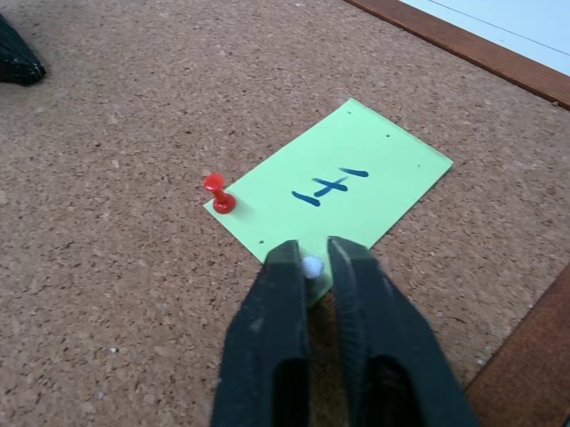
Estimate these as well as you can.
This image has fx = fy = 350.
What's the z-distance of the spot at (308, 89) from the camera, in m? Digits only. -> 0.152
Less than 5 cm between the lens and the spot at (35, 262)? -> No
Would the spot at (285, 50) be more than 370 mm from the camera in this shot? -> No
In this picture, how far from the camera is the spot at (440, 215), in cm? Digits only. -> 11.4
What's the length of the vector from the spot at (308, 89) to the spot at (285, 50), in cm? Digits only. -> 3.2
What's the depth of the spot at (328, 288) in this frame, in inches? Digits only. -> 3.9
